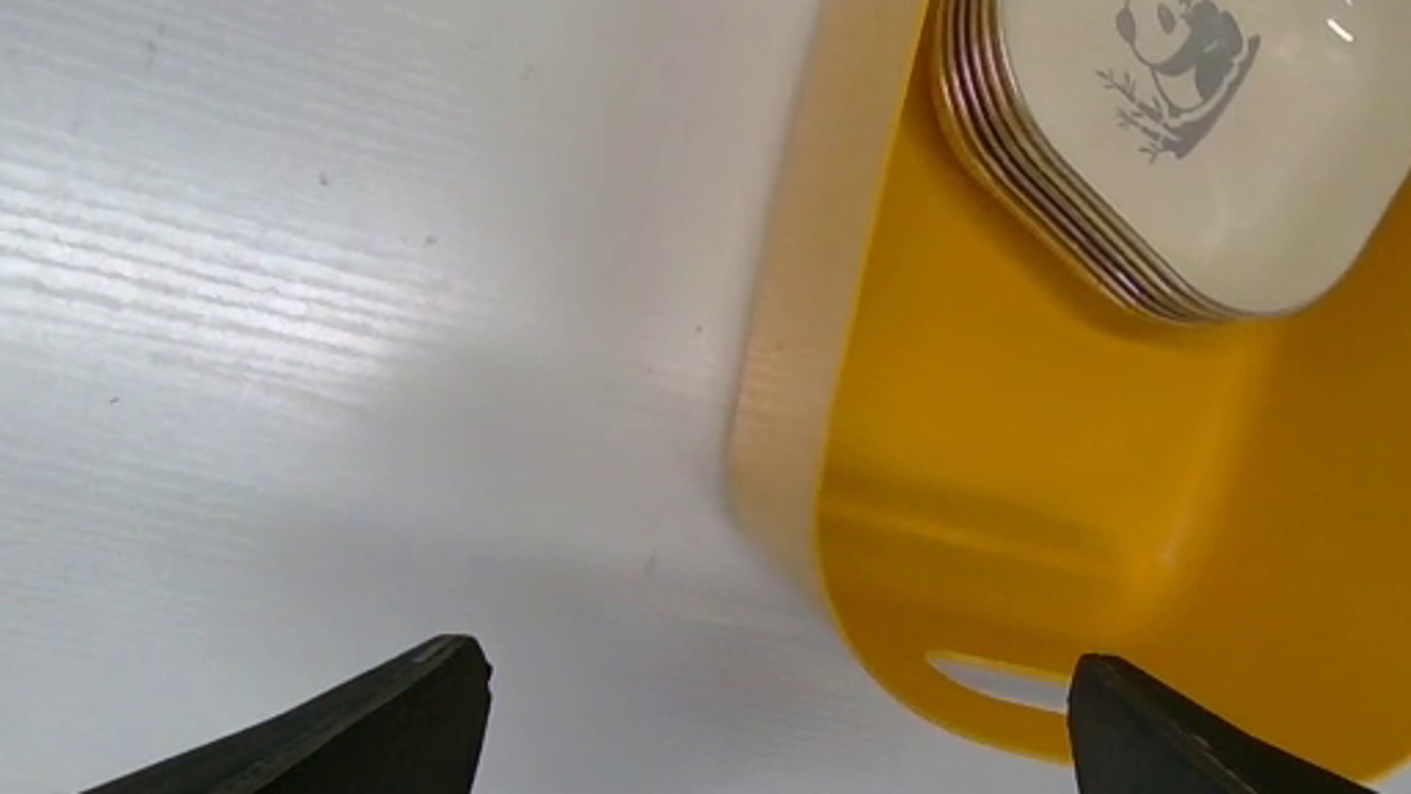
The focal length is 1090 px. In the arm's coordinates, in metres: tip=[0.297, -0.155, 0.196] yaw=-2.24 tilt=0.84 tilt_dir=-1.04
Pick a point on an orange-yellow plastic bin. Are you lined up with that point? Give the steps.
Orange-yellow plastic bin: pixel (1021, 475)
Where the gripper would land if it went straight down: (563, 536)
Gap right in the picture ≈ 0.151 m
Gap up in the picture ≈ 0.016 m
Picture right, in the arm's axes = (cos(yaw), sin(yaw)) = (cos(-2.24), sin(-2.24)) = (-0.620, -0.784)
Picture up, in the arm's axes = (-sin(yaw), cos(yaw)) = (0.784, -0.620)
Move = gap right * picture right + gap up * picture up = 0.151 * (-0.620, -0.784) + 0.016 * (0.784, -0.620) = (-0.081, -0.128) m
Goal = tip + move = (0.297, -0.155) + (-0.081, -0.128) = (0.216, -0.283) m
Length of the move = sqrt((-0.081)^2 + (-0.128)^2) = 0.151 m
Lined up (within 0.02 m)? 0.151 >= 0.02, so no
